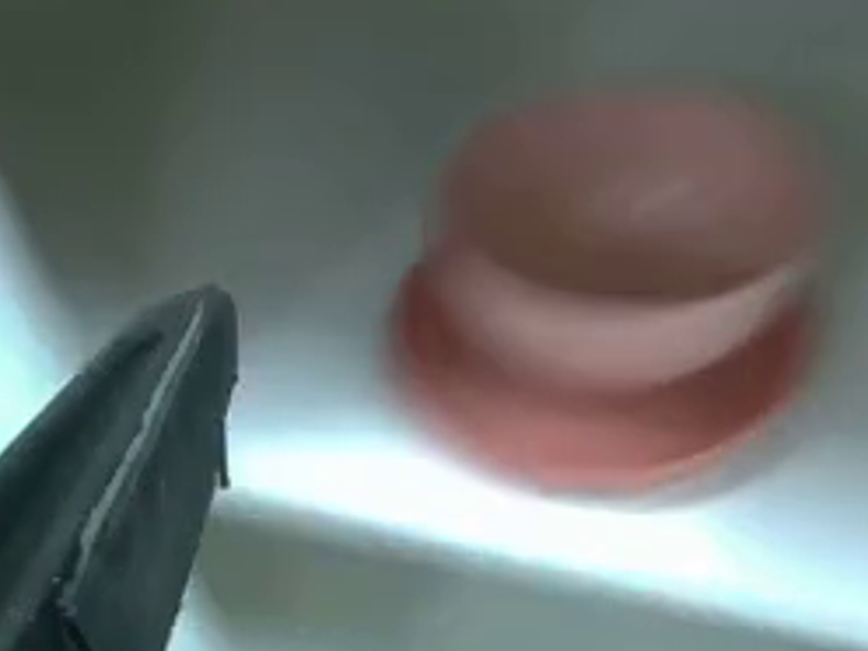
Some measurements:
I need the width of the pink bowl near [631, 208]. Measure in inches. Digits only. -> 5.7
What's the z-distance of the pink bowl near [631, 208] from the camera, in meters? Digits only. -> 0.482
